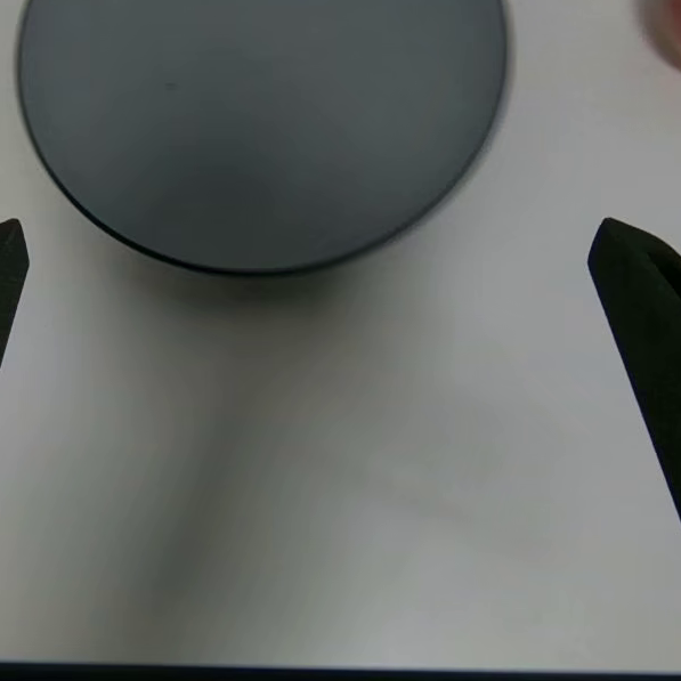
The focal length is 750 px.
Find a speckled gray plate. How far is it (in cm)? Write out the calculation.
Pixel: (264, 57)
Opposite edges: (17, 66), (505, 66)
Span in pixels = 505 - 17 = 488 px
Actual span ≈ 23.2 cm
Depth = focal length × actual span / span in pixels = 750 × 23.2 / 488 = 35.7 cm
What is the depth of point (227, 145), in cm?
35.3
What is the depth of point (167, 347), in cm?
33.3
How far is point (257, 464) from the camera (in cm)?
31.5
